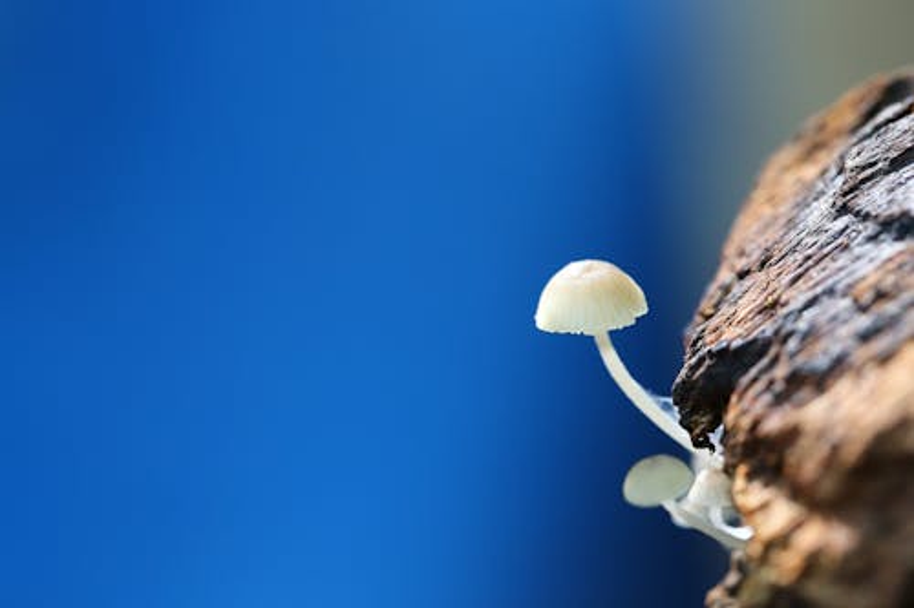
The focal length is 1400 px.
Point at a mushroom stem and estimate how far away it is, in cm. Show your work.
Location: (640, 393)
Edges: (595, 336), (690, 451)
Apparent span = √((690 - 595)² + (451 - 336)²) = 149 px
Real span ≈ 1.3 cm
Distance from the camera = focal length × real span / apparent span = 1400 × 1.3 / 149 = 12.2 cm
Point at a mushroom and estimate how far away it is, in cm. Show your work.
Location: (596, 318)
Edges: (565, 267), (691, 451)
Apparent span = √((691 - 565)² + (451 - 267)²) = 223 px
Real span ≈ 1.8 cm
Distance from the camera = focal length × real span / apparent span = 1400 × 1.8 / 223 = 11.3 cm
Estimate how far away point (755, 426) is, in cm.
9.2
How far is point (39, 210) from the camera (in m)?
0.161
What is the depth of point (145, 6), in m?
0.165
